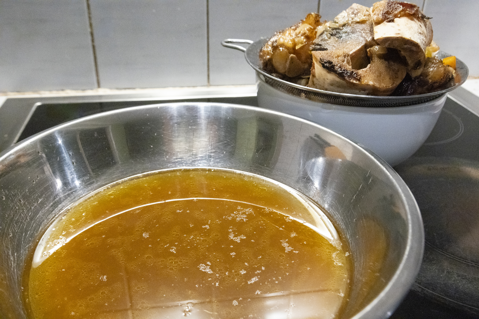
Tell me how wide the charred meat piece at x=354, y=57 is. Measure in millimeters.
83 mm
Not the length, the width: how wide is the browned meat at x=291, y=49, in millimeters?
53 mm
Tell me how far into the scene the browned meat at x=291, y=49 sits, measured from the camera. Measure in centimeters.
59.0 cm
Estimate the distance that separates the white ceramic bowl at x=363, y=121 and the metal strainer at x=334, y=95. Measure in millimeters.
44 mm
